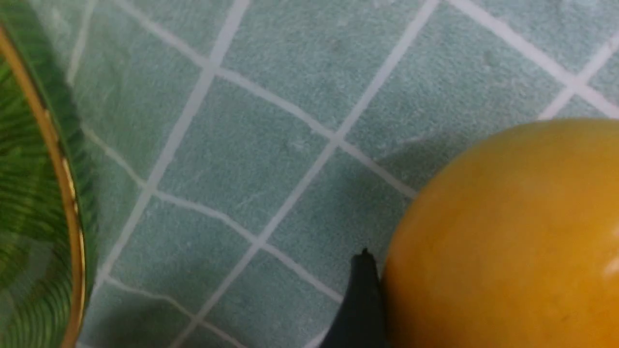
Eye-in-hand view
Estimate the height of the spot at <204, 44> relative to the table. About 0.0cm.
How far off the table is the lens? About 11.3cm.
